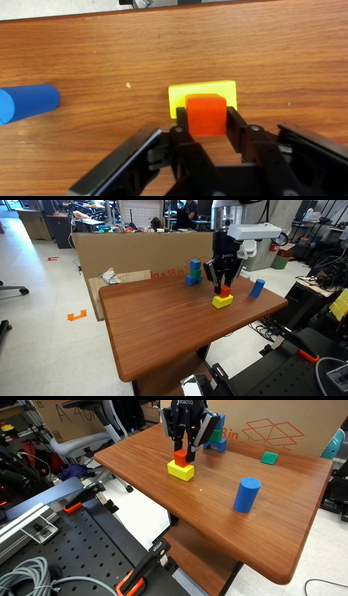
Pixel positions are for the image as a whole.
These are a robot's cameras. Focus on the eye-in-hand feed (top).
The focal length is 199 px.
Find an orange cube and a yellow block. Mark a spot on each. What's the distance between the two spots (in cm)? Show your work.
Orange cube: pixel (207, 116), depth ≈ 15.7 cm
Yellow block: pixel (202, 87), depth ≈ 17.6 cm
Gap across the image ≈ 2.4 cm
Depth gap = 17.6 − 15.7 = 1.9 cm
Straight-line distance = √(gap across the image² + depth gap²) = √(2.4² + 1.9²) = 3.1 cm
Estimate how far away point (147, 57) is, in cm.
20.2
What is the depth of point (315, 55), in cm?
19.9
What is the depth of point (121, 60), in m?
0.20
